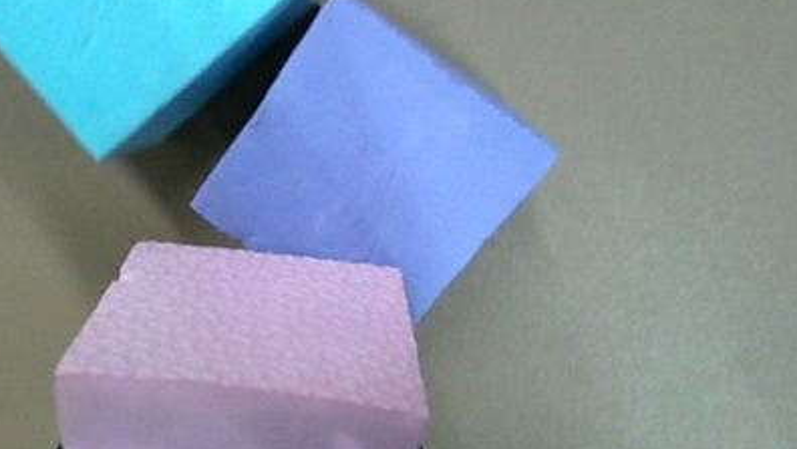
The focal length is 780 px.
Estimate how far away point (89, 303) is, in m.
0.249
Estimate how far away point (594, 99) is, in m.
0.223
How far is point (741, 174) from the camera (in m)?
0.222
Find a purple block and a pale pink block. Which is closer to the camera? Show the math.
Purple block: pixel (377, 156), depth ≈ 17.3 cm
Pale pink block: pixel (242, 409), depth ≈ 12.3 cm
Compare the depths: 12.3 < 17.3
Closer: pale pink block
